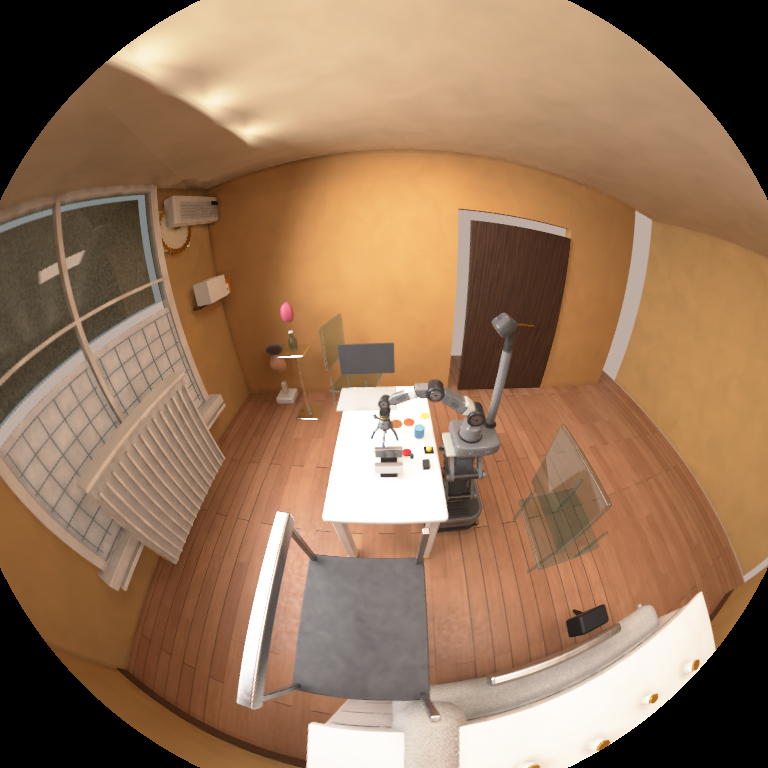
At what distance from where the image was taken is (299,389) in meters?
3.492

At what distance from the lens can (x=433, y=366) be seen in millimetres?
3257

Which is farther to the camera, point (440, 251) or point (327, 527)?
point (440, 251)

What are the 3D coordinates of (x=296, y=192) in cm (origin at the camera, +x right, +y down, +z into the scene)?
(-92.9, -203.4, 208.5)

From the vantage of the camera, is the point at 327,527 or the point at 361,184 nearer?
the point at 327,527

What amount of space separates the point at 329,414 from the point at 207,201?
3014mm

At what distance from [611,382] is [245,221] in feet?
20.040

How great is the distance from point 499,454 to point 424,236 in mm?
2421

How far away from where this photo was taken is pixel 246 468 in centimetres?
236.5

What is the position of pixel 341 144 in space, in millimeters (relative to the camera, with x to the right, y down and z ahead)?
(-394, -2222, 1622)

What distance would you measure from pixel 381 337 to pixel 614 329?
11.931ft

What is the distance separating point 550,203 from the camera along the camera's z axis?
6.559 feet

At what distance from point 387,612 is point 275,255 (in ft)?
10.285

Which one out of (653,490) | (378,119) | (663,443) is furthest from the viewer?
(663,443)

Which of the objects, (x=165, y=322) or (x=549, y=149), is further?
(x=165, y=322)

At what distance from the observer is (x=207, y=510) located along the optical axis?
1.878 m

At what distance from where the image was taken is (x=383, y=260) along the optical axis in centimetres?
253.9

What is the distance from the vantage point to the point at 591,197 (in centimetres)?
182.7

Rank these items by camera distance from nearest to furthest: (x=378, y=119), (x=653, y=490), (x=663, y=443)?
1. (x=378, y=119)
2. (x=653, y=490)
3. (x=663, y=443)

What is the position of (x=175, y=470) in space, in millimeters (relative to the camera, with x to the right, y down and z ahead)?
(-1655, 686, 1482)

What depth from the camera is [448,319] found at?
2.899 m

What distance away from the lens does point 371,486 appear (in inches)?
53.22

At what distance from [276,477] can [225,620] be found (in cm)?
149.2
